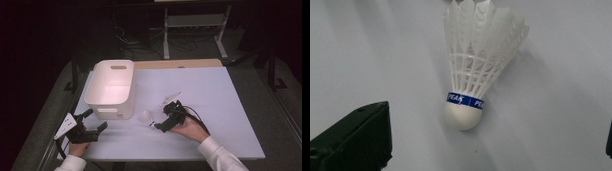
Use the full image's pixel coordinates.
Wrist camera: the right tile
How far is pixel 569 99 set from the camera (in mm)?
157

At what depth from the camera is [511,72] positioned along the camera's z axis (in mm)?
174

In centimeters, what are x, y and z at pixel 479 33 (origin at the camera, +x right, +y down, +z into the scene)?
(1.1, -3.2, 13.6)

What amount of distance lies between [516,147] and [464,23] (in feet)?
0.29

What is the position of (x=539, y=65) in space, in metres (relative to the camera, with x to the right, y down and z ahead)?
(0.063, -0.016, 0.173)

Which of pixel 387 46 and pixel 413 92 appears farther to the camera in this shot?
pixel 387 46

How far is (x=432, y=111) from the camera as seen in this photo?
17.0 centimetres

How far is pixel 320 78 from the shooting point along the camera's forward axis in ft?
0.65

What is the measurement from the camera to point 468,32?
13.9 cm

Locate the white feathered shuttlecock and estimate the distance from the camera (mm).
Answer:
(477, 56), 138 mm

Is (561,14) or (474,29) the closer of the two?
(474,29)

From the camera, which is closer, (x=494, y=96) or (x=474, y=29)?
(x=474, y=29)

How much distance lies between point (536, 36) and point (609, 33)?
0.199 ft

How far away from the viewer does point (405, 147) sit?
161mm

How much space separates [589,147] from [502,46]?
8.9cm

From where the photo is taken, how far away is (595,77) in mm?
161

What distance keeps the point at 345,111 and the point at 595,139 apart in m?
0.19

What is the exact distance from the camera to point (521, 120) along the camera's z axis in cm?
15.6
